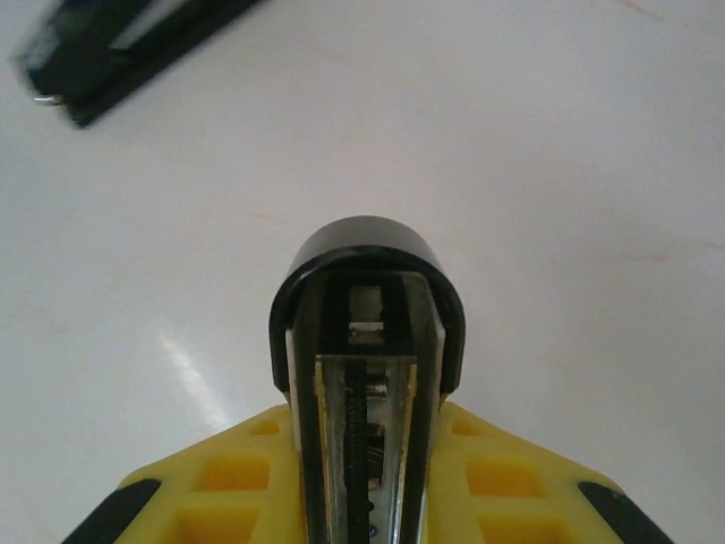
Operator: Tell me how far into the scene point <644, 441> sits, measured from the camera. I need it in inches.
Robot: 6.6 in
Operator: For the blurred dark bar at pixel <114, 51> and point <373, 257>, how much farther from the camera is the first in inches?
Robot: 6.2 in
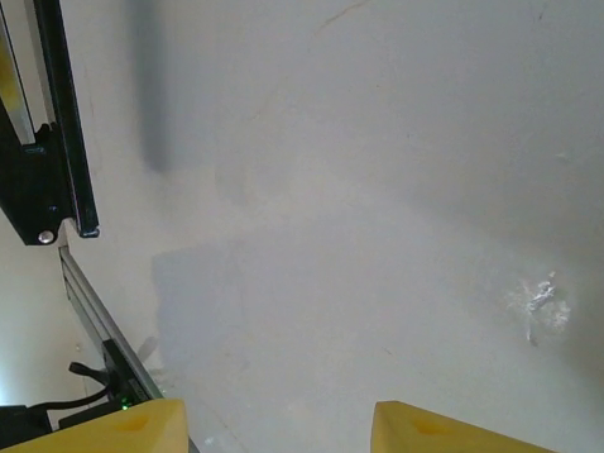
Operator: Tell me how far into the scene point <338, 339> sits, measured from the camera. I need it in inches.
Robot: 6.1 in
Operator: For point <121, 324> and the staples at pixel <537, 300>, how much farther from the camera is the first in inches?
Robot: 12.7 in
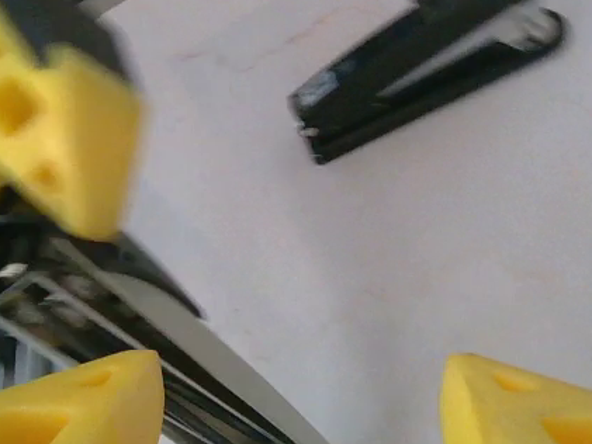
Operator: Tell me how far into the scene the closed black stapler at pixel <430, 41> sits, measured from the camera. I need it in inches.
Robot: 10.5 in
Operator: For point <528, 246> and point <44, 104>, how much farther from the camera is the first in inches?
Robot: 5.1 in
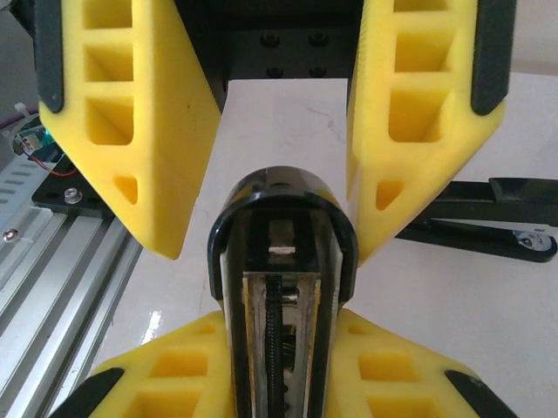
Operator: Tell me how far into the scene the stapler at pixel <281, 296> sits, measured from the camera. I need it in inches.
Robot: 2.4 in
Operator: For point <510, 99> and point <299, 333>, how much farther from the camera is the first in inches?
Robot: 14.5 in
